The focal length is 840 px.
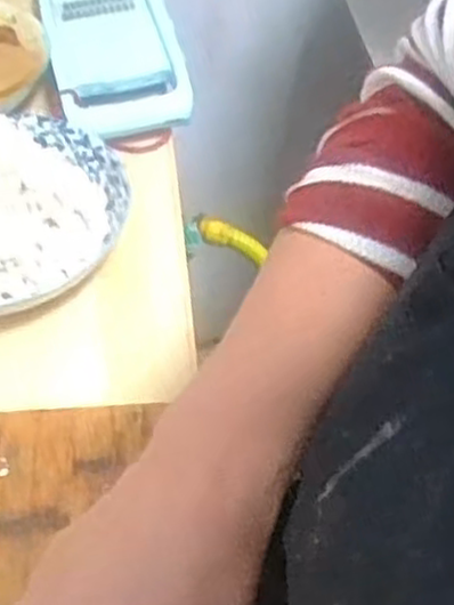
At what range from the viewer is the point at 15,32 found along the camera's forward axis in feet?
2.622

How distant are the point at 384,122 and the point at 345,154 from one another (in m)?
0.018

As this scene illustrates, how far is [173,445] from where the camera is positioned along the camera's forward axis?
293 mm

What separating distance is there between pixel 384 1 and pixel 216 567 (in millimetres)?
1073

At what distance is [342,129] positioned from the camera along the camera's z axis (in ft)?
1.146

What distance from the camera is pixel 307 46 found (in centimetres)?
122.6

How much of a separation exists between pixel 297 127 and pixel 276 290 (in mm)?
1052

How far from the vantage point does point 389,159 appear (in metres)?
0.321

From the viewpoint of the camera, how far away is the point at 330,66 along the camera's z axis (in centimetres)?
127.4

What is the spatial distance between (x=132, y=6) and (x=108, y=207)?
0.290 meters

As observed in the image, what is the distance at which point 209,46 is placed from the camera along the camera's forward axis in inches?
47.86

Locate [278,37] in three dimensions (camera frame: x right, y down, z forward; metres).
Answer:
(0.066, -0.341, 1.185)

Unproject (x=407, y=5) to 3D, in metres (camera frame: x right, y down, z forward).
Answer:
(0.239, -0.387, 1.220)

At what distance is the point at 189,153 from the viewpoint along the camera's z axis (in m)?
1.279

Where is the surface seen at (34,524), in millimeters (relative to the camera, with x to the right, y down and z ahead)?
(-105, 121, 439)

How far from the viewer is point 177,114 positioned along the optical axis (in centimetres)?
70.3
